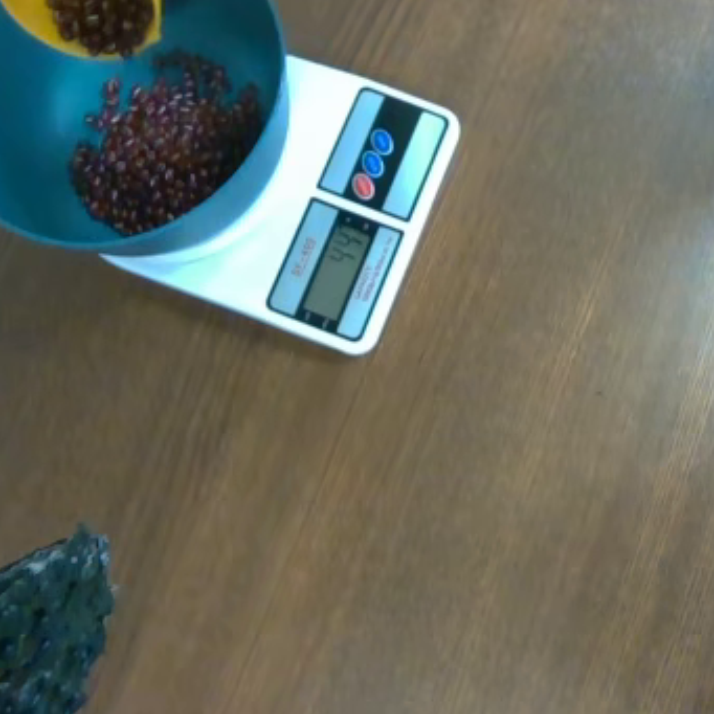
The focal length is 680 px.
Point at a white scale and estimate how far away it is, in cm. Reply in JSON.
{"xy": [304, 266], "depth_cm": 37.4}
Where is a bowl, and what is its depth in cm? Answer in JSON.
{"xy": [21, 91], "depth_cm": 35.6}
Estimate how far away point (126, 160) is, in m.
0.370
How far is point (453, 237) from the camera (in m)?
0.394
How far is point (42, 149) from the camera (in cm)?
36.7
